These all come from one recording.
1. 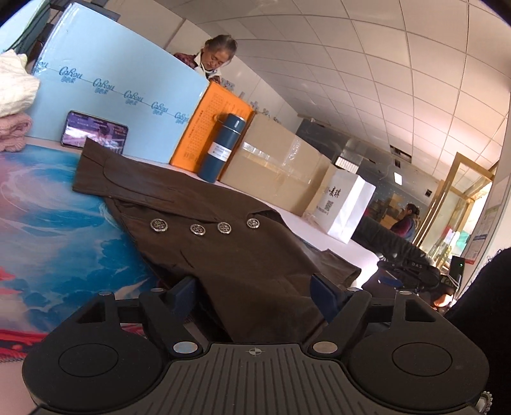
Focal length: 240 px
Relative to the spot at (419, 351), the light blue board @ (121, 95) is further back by 37.3 cm.
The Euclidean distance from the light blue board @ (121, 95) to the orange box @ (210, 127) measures 32.6 cm.
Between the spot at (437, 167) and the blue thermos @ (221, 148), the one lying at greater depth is the spot at (437, 167).
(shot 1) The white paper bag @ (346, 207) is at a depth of 89.8 cm.
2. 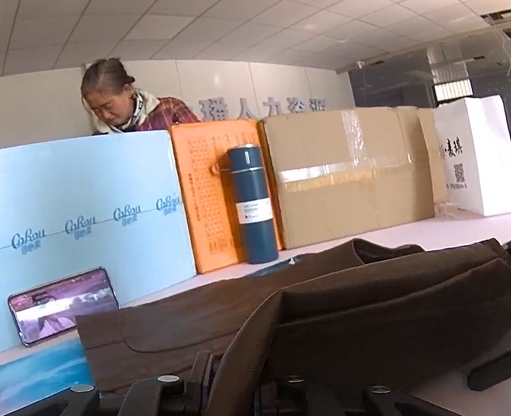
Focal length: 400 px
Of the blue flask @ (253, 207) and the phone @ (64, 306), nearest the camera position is the phone.
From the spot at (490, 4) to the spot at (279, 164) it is 465.4 cm.
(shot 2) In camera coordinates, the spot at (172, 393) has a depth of 9.4 cm.
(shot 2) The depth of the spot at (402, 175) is 90.8 cm.
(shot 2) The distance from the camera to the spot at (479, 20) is 427.0 cm.
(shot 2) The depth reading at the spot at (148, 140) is 68.5 cm.
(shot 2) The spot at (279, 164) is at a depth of 82.5 cm.
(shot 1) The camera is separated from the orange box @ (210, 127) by 70.6 cm.
